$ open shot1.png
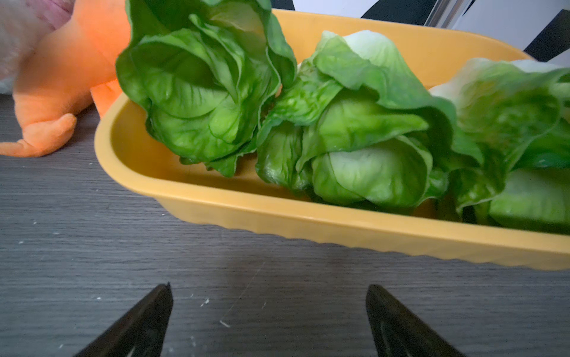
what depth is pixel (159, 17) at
Roughly 11.0 cm
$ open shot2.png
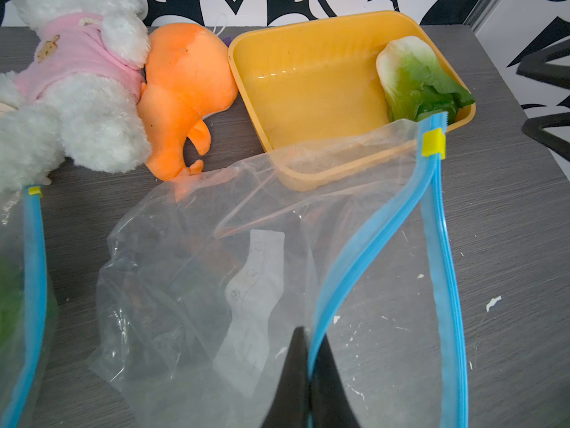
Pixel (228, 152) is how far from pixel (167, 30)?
Roughly 15.0 cm
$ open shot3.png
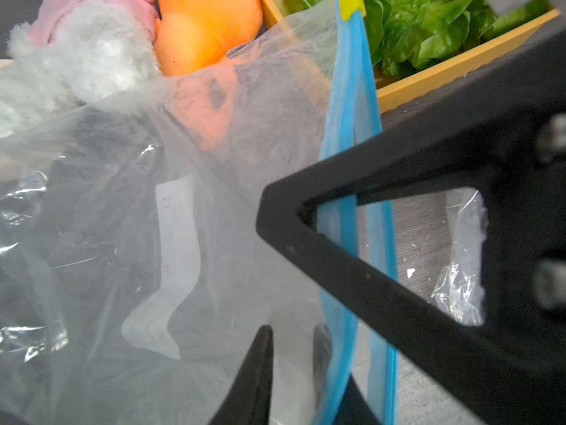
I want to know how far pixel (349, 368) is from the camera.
Roughly 6.8 cm
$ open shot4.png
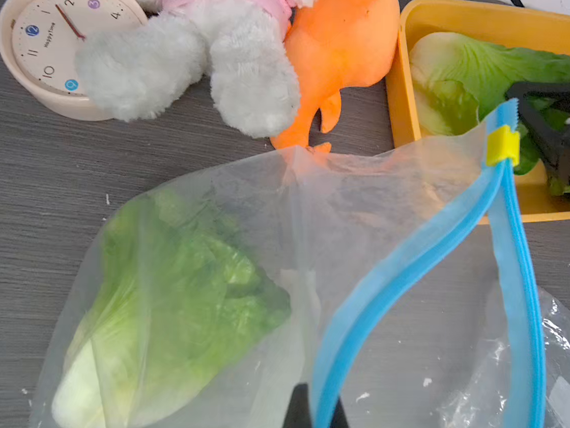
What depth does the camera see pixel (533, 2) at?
Roughly 52.0 cm
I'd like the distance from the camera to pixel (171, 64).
Roughly 28.6 cm
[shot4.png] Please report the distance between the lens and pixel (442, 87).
Roughly 33.4 cm
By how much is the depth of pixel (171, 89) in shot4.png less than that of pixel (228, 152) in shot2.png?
7.0 cm
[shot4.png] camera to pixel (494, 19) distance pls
Roughly 40.0 cm
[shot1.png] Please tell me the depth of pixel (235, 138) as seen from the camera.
Roughly 12.9 cm
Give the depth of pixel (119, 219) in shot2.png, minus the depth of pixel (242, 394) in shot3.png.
25.3 cm
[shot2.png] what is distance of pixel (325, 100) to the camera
Roughly 40.3 cm
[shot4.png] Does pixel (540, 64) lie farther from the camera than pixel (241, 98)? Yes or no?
Yes
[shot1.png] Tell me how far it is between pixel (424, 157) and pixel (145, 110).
Roughly 16.7 cm
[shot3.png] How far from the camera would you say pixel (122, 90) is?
Roughly 17.7 cm
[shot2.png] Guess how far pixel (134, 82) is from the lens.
Roughly 30.1 cm
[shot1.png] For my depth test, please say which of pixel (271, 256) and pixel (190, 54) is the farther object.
Pixel (271, 256)
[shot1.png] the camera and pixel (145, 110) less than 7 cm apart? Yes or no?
No
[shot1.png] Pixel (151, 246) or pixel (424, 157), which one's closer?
Pixel (424, 157)
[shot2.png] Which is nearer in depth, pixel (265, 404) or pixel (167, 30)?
Pixel (265, 404)
